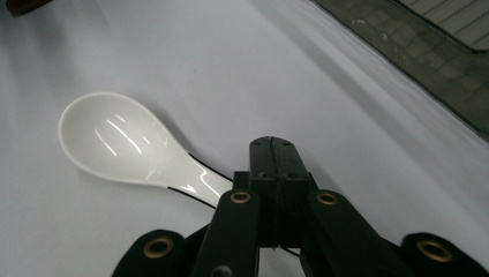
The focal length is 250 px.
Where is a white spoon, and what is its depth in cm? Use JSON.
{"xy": [119, 144], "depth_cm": 13.3}
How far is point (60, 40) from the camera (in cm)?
18.9
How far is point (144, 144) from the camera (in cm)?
13.3
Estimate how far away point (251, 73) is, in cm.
14.9
